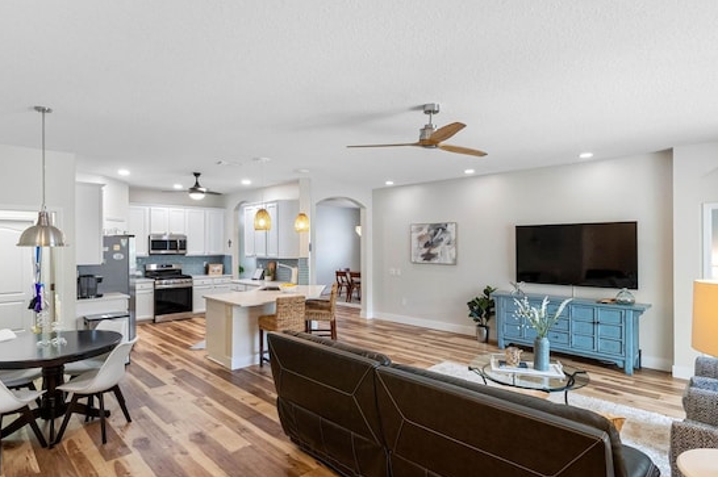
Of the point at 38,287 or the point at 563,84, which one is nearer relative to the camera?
the point at 563,84

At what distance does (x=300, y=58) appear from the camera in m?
2.41

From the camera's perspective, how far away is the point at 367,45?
2258 mm

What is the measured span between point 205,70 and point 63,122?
2058mm

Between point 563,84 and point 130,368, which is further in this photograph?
point 130,368

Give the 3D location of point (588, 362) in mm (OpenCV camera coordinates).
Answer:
(3044, 1641, 5356)

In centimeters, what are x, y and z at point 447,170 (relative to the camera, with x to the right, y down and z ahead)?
(137, -106, 619)

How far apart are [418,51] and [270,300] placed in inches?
144

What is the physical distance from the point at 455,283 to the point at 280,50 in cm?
553

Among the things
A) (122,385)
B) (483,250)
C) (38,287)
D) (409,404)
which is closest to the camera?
(409,404)

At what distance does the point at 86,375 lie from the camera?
11.1 feet

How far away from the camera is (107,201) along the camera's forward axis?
711cm

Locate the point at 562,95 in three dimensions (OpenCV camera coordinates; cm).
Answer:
(155, -109, 305)

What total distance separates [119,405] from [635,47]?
4.96 m

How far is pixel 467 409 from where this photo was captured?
183cm

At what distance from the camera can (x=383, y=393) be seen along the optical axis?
2210 mm

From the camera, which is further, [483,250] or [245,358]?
[483,250]

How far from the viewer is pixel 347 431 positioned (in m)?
2.50

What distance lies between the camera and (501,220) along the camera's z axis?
6.46m

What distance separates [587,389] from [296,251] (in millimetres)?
4967

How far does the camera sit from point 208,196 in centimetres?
909

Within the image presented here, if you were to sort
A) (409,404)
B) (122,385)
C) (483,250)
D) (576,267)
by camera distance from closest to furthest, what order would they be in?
1. (409,404)
2. (122,385)
3. (576,267)
4. (483,250)

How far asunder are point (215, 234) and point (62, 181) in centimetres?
425
